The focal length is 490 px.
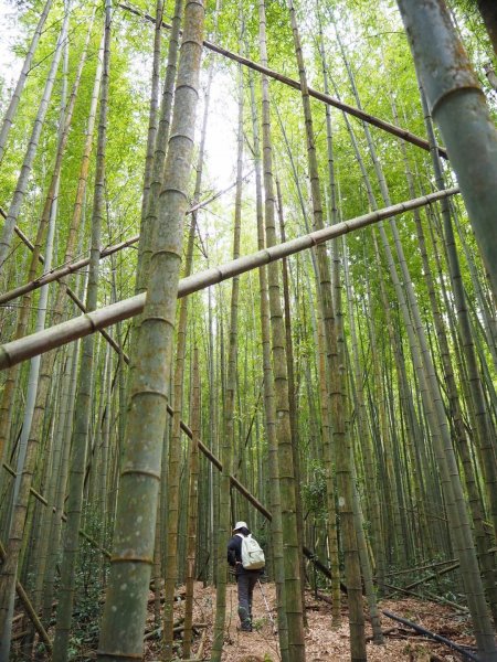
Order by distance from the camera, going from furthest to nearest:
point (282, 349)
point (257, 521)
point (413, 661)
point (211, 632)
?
point (257, 521) > point (211, 632) > point (413, 661) > point (282, 349)

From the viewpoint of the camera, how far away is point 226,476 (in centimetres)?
285

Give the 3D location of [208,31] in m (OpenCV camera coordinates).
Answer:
(-0.32, -2.40, 3.88)

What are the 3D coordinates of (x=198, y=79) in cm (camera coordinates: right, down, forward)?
(-12, -60, 117)

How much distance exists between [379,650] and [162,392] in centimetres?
357

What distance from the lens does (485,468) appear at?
2244 millimetres

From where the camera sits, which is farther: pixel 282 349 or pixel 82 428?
pixel 282 349

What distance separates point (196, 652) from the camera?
3686mm

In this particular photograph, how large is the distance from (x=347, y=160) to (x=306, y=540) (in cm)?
549

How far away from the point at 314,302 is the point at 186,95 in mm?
5869

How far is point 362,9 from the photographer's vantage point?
15.6 ft

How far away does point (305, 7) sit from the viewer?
14.4 feet

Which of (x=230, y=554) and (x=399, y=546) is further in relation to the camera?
(x=399, y=546)

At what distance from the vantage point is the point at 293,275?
25.0ft

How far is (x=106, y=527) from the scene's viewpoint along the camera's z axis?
5.84 metres

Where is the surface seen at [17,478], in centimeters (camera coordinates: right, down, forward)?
(-135, 86, 283)

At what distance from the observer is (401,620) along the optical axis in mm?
3855

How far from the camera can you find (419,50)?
0.80m

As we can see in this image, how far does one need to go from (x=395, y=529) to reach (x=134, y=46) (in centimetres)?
665

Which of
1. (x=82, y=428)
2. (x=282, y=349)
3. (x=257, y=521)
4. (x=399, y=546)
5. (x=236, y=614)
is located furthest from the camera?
(x=257, y=521)

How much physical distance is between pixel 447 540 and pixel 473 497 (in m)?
4.86

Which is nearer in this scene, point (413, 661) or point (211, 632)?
point (413, 661)

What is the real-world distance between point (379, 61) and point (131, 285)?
184 inches
